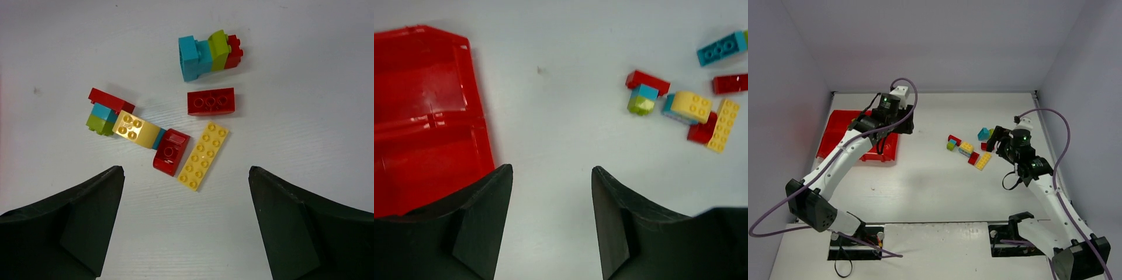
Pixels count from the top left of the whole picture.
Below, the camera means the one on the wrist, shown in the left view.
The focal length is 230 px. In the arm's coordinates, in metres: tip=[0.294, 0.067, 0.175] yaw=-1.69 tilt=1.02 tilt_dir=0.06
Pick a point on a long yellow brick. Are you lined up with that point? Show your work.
Long yellow brick: at (203, 155)
Going straight down, the gripper lands at: (221, 171)
Error right in the picture ≈ -0.023 m
Error up in the picture ≈ 0.021 m
Picture right, in the arm's axes = (cos(yaw), sin(yaw)) = (cos(-1.69), sin(-1.69)) = (-0.119, -0.993)
Picture up, in the arm's axes = (-sin(yaw), cos(yaw)) = (0.993, -0.119)
Move = error right × picture right + error up × picture up = -0.023 × (-0.119, -0.993) + 0.021 × (0.993, -0.119) = (0.024, 0.020) m
Target = tip + move = (0.294, 0.067) + (0.024, 0.020) = (0.318, 0.087) m
Distance to move = √(0.024² + 0.020²) = 0.031 m
Lined up (within 0.02 m)? 0.031 ≥ 0.02, so no
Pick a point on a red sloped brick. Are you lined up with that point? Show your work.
Red sloped brick: at (171, 152)
Going straight down, the gripper lands at: (221, 171)
Error right in the picture ≈ -0.065 m
Error up in the picture ≈ 0.027 m
Picture right, in the arm's axes = (cos(yaw), sin(yaw)) = (cos(-1.69), sin(-1.69)) = (-0.119, -0.993)
Picture up, in the arm's axes = (-sin(yaw), cos(yaw)) = (0.993, -0.119)
Move = error right × picture right + error up × picture up = -0.065 × (-0.119, -0.993) + 0.027 × (0.993, -0.119) = (0.035, 0.061) m
Target = tip + move = (0.294, 0.067) + (0.035, 0.061) = (0.329, 0.128) m
Distance to move = √(0.035² + 0.061²) = 0.070 m
Lined up (within 0.02 m)? 0.070 ≥ 0.02, so no
